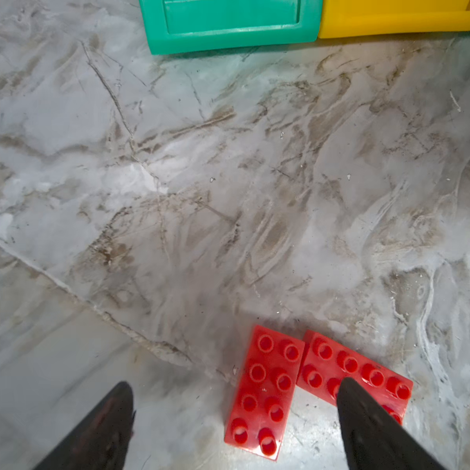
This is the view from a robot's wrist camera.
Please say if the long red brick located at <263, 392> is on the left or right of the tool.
Right.
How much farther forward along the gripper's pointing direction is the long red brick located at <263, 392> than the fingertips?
3.8 centimetres.
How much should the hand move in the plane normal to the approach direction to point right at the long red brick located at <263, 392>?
1.7 centimetres to the right and 5.4 centimetres down.
